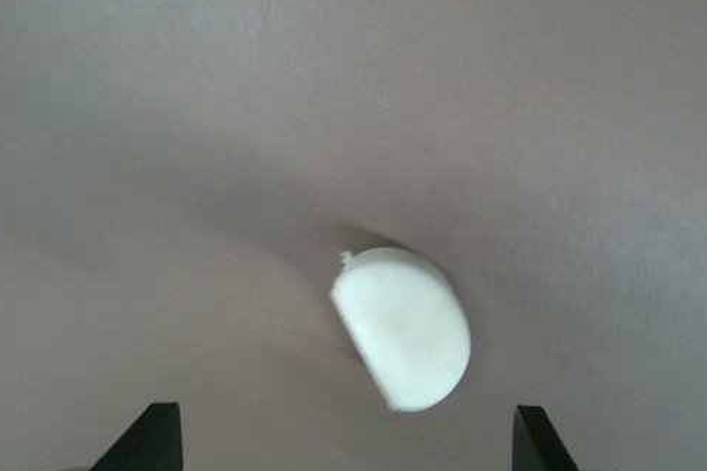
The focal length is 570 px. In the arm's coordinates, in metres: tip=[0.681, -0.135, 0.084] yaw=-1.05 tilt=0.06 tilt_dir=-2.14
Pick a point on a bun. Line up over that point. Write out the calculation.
Bun: pixel (403, 328)
Where the gripper would land: (353, 337)
Gap right in the image ~ 0.020 m
Gap up in the image ~ 0.013 m
Image right, in the arm's axes = (cos(yaw), sin(yaw)) = (cos(-1.05), sin(-1.05)) = (0.498, -0.867)
Image up, in the arm's axes = (-sin(yaw), cos(yaw)) = (0.867, 0.498)
Move = gap right * image right + gap up * image up = 0.020 * (0.498, -0.867) + 0.013 * (0.867, 0.498) = (0.021, -0.011) m
New position = tip + move = (0.681, -0.135) + (0.021, -0.011) = (0.702, -0.146) m
Distance to move = sqrt(0.021**2 + (-0.011)**2) = 0.024 m
Lined up before the move (within 0.02 m)? 0.024 >= 0.02, so no
